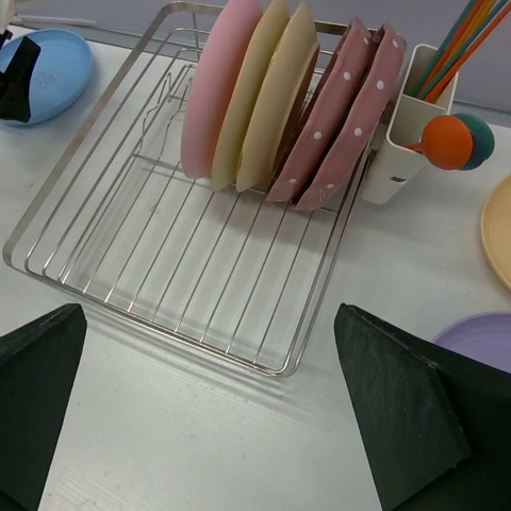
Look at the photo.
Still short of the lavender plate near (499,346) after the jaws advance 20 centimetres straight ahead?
no
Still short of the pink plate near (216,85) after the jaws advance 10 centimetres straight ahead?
yes
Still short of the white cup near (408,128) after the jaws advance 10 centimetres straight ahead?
yes
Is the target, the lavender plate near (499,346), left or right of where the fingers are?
right
